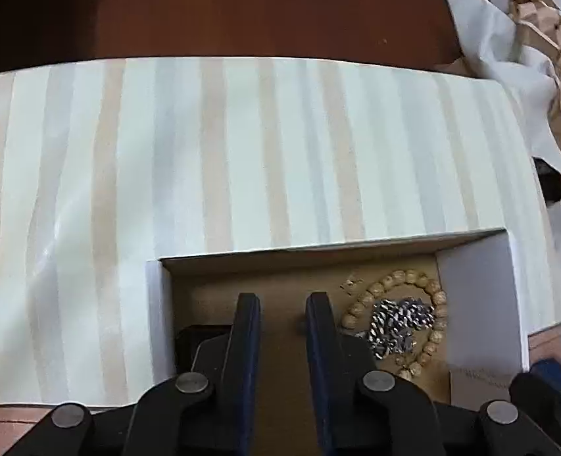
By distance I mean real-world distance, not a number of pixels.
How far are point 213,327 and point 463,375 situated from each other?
0.162 m

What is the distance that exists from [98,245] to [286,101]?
0.148 metres

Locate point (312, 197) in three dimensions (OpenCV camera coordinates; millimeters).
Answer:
(20, -18, 247)

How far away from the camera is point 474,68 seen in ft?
2.176

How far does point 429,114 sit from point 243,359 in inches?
9.88

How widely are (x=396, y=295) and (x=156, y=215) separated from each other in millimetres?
152

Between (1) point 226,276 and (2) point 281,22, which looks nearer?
(1) point 226,276

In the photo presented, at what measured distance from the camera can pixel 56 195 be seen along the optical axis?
0.681 ft

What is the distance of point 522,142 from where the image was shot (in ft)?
0.988

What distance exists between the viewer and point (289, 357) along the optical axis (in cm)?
22.4

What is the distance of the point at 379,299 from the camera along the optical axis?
0.239 m

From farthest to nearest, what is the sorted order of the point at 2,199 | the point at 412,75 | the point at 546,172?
the point at 546,172 → the point at 412,75 → the point at 2,199

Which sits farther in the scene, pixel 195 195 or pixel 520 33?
pixel 520 33

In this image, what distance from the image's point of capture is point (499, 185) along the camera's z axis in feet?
0.933

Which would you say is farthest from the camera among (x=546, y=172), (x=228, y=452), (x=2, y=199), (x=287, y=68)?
(x=546, y=172)

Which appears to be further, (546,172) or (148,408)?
(546,172)

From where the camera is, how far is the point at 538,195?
293mm

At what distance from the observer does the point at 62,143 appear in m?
0.216

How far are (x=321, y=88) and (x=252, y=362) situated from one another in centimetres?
21.4

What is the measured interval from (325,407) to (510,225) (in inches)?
10.48

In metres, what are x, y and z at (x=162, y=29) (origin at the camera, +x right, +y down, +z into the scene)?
(-0.247, -0.408, 0.738)

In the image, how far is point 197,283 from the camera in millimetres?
218

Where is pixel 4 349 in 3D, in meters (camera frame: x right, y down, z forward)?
(-0.153, 0.071, 0.180)
